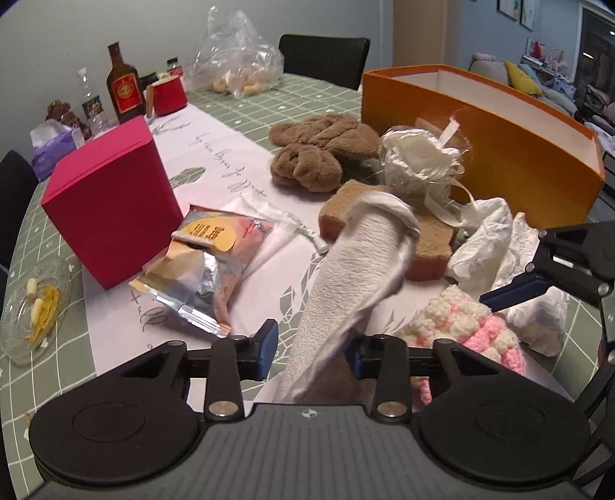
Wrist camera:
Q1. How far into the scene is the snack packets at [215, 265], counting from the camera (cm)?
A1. approx. 20.1 cm

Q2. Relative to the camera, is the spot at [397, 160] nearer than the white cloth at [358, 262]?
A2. nope

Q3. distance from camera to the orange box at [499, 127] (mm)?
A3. approx. 202 mm

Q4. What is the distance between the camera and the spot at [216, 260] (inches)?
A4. approx. 8.0 in

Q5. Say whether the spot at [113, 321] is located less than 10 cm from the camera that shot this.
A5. nope

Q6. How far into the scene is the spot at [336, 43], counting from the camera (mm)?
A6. approx. 612 mm

